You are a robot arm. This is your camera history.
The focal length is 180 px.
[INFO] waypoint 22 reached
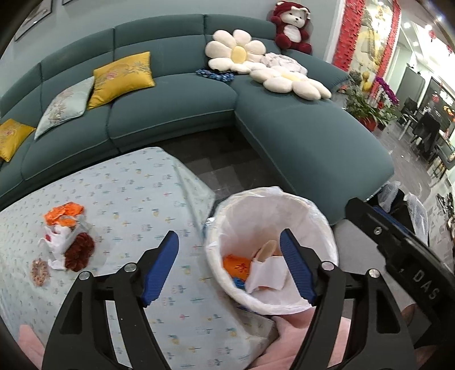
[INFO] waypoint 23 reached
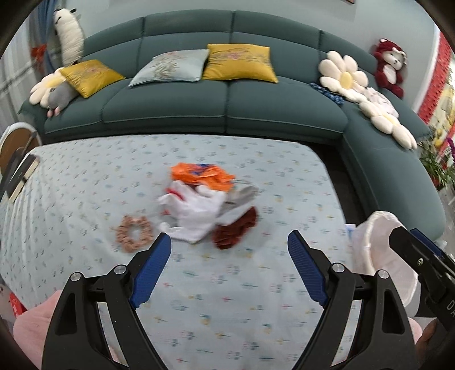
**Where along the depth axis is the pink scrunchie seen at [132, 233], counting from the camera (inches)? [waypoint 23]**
11.1 inches

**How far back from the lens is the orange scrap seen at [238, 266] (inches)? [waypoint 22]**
17.9 inches

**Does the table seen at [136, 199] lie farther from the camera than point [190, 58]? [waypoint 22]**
No

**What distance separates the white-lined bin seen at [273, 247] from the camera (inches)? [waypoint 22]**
17.3 inches

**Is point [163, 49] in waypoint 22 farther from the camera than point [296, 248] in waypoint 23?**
Yes

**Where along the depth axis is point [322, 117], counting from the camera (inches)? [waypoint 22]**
27.7 inches

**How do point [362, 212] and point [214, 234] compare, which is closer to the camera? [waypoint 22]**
Point [362, 212]

